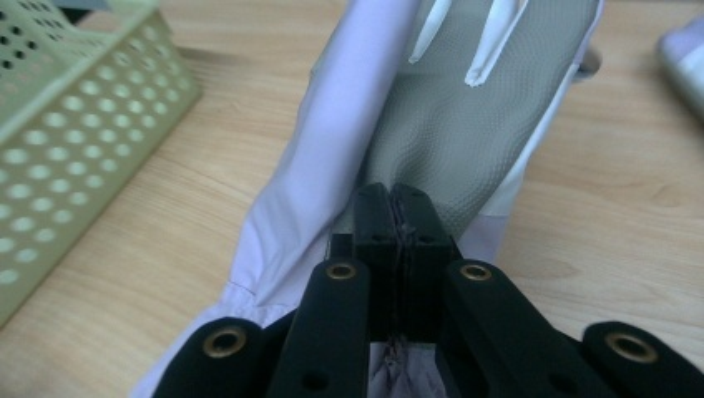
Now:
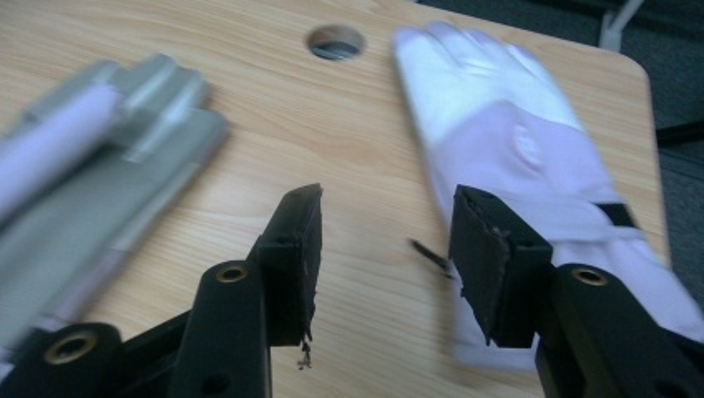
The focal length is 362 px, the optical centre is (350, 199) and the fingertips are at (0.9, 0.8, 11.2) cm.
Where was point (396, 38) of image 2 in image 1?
[670, 45]
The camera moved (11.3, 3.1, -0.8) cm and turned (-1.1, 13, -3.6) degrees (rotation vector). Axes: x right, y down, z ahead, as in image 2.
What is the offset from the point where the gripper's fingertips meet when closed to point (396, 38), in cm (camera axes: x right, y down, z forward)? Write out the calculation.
Same point in image 1: (670, 45)
Lens distortion: small
Without the rotation = (670, 45) rotated by (1.1, -13, 3.6) degrees = (555, 76)
Shift in x = 555 - 396 = 159 px
Pixels from centre = 555 - 350 = 205 px
Depth = (focal length * move right - pixels from centre * move ahead) / shift = (362 * 11.3 - 205 * (-0.8)) / 159 = (4090.6 - (-164)) / 159 = 4254.6 / 159 = 26.8 cm
Right of the camera = (x - centre x) * depth / focal length = (396 - 350) * 26.8 / 362 = 3.4 cm
Down from the camera = (y - centre y) * depth / focal length = (38 - 199) * 26.8 / 362 = -11.9 cm
From the fingertips = (right, down, depth) - fingertips = (3.4, -11.9, 26.8) - (0.9, 0.8, 11.2) = (2.5, -12.7, 15.6) cm
Between the fingers? no
